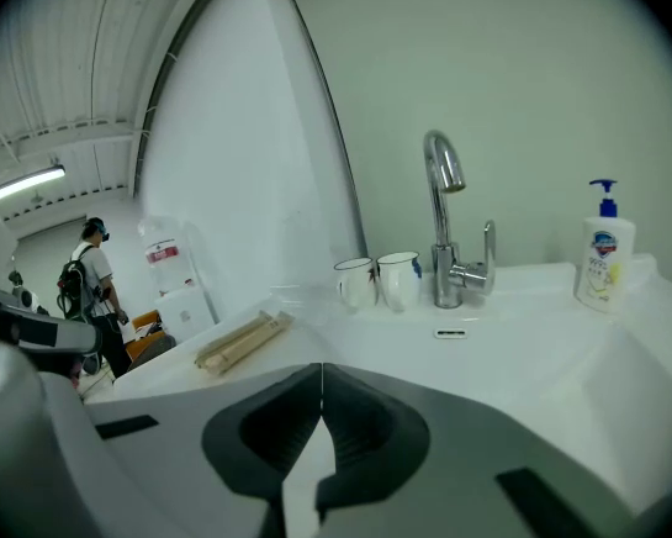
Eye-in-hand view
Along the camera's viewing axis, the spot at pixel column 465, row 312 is 10.8 inches out.
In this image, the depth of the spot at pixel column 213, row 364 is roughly 10.3 inches.
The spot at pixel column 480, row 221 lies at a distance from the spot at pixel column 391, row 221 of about 9.2 inches.
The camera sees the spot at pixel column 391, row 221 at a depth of 20.1 inches.
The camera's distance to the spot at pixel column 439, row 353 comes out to 9.6 inches.
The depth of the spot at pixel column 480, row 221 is 15.5 inches.
